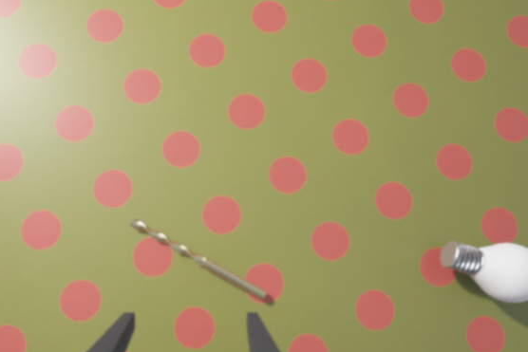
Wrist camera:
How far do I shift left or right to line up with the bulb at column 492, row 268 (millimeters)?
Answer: Just about 120 mm to the right.
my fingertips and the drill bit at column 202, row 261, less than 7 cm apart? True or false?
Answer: true
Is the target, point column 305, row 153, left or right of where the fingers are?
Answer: Hmm, right.
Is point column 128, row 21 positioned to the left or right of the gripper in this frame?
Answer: For point column 128, row 21, it's left.
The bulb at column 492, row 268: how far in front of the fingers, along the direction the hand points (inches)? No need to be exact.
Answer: It's 1 in.
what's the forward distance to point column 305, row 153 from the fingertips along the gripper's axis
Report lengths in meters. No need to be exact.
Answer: I'd say 0.06 m.
